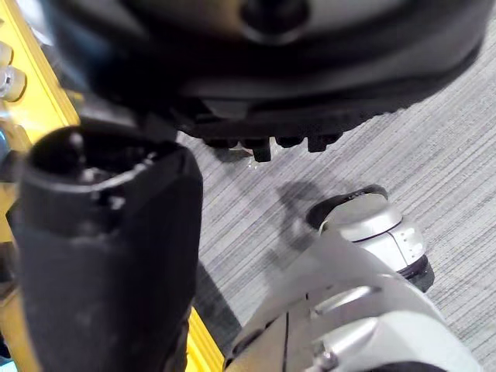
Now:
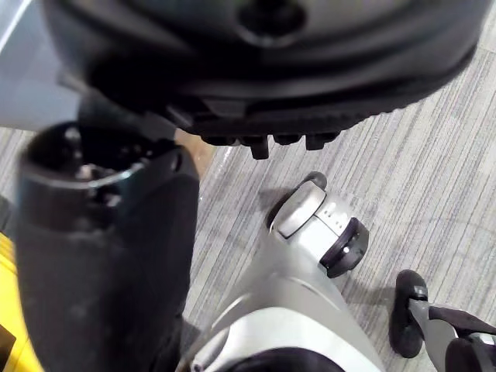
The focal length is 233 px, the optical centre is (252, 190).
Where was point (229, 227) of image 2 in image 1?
[269, 206]
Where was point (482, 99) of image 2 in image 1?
out of view
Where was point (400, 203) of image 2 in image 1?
[460, 255]
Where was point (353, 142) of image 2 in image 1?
[435, 171]
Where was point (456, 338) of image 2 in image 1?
out of view
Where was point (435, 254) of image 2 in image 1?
[473, 322]
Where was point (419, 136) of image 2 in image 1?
out of view
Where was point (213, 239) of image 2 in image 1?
[250, 211]
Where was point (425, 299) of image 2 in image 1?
hidden
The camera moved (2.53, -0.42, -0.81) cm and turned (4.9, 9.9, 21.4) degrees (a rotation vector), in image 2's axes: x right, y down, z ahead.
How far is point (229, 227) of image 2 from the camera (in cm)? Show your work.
Same point in image 1: (269, 206)
Lens distortion: small
With the camera's turn undone = (269, 206) rotated by (-4.9, -9.9, -21.4) degrees = (238, 226)
Disparity in x = 238 - 229 = 9 px, too small to triangulate
Estimated depth ≈ 63.7 cm
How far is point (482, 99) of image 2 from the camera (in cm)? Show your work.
Same point in image 1: out of view, so can't triangulate
Estimated depth ≈ 57.8 cm
